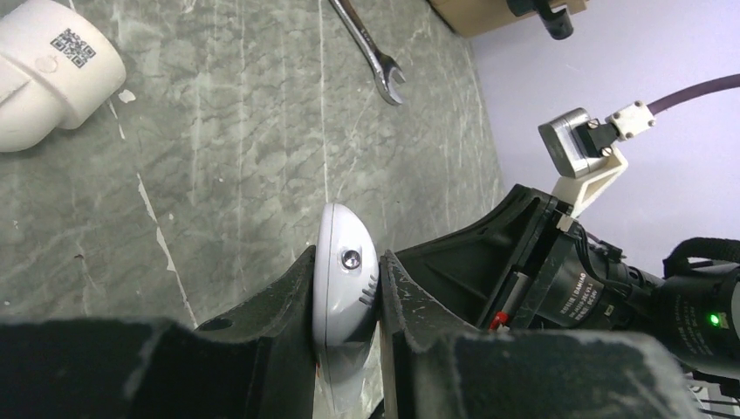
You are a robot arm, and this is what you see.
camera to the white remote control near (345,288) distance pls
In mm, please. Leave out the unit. 109
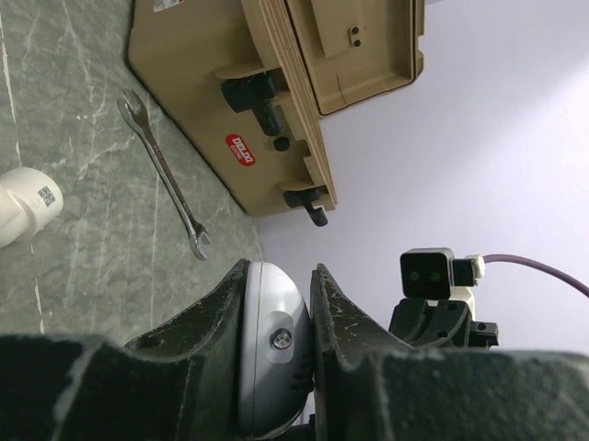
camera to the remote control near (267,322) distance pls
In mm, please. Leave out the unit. 109
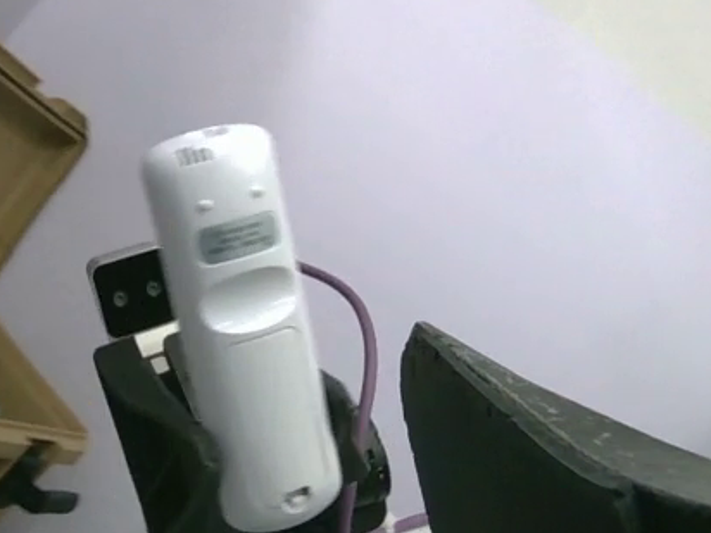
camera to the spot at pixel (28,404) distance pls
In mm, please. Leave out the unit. 735
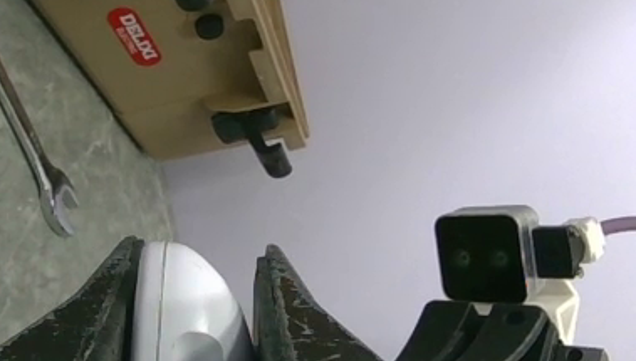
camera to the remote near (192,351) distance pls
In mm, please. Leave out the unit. 107
